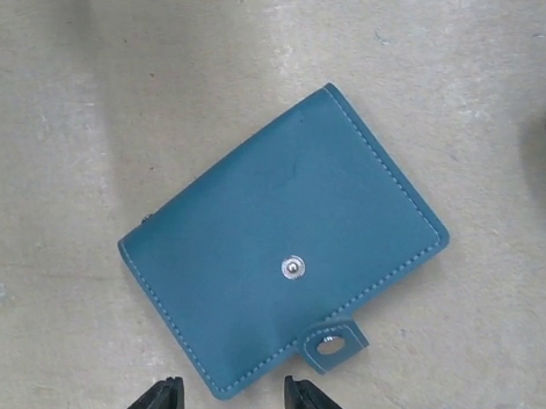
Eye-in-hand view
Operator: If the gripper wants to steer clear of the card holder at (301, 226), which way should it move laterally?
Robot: Left
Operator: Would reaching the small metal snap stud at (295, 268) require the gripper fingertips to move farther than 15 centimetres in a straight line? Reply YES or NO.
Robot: NO
